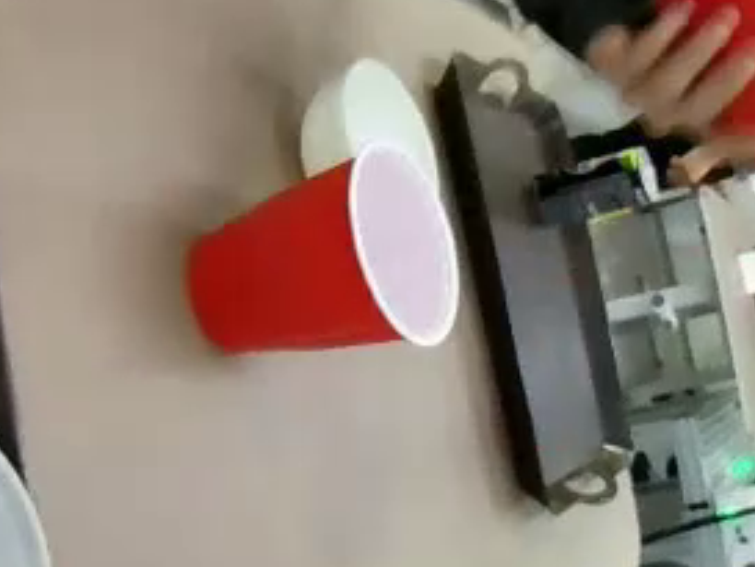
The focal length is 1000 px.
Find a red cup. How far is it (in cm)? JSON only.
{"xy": [341, 261], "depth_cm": 42.0}
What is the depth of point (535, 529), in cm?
83.9
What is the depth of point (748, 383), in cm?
212.4
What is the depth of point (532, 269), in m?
0.878
